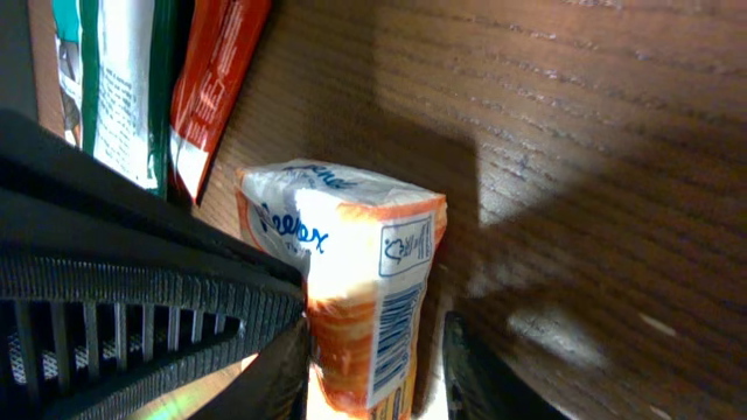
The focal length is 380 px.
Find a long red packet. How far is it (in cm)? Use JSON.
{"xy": [227, 19], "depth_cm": 11.8}
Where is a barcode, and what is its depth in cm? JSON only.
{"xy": [400, 302], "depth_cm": 8.5}
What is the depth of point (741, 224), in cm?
6.0
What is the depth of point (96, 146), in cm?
17.4
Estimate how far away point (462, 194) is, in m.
0.089
